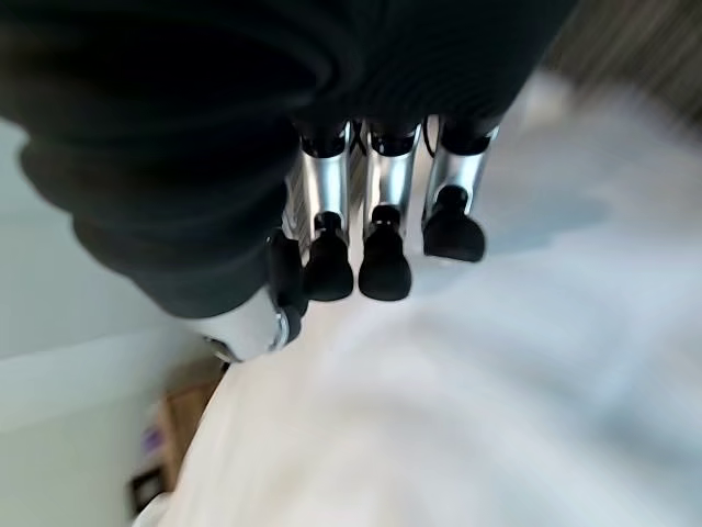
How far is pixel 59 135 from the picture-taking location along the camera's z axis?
0.05 meters

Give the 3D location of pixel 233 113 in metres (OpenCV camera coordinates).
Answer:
(-0.015, -0.024, 0.051)

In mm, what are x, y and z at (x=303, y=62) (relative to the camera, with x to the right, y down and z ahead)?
(-4, -31, 50)

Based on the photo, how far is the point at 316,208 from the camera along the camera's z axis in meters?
0.12

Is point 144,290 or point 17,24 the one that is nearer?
point 17,24

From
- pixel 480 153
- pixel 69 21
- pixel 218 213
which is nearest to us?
pixel 69 21

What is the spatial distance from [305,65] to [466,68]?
0.101 ft

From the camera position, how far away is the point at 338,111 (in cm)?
6.9

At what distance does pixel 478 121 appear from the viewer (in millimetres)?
79

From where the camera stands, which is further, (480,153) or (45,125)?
(480,153)

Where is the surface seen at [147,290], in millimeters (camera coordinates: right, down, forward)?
(-42, 2, 78)

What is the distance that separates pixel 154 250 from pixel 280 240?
0.191 feet

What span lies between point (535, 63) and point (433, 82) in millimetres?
19

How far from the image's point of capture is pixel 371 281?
0.374 feet

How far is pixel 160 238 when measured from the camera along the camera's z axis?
64 millimetres

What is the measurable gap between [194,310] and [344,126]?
71mm

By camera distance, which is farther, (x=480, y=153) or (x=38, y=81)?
(x=480, y=153)

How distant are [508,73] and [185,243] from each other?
0.07m

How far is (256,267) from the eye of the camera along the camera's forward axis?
8.1 centimetres

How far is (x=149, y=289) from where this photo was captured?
77mm

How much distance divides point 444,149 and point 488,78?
4.1 centimetres

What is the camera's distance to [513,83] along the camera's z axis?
0.219 feet

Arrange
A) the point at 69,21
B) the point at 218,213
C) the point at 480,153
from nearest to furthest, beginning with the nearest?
the point at 69,21
the point at 218,213
the point at 480,153
